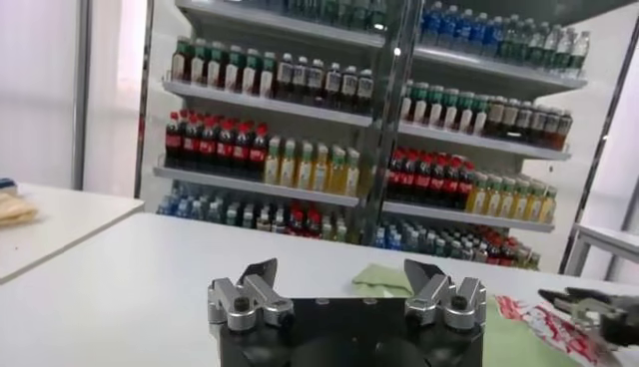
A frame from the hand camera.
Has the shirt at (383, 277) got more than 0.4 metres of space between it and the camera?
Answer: yes
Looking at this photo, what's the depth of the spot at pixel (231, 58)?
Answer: 1.40 metres from the camera.
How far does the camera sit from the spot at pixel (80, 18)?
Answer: About 1.84 metres from the camera.
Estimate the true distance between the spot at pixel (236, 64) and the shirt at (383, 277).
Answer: My estimate is 1.20 metres.
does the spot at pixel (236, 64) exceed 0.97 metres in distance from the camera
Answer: yes
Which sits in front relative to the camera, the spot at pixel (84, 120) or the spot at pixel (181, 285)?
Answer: Pretty sure it's the spot at pixel (181, 285).
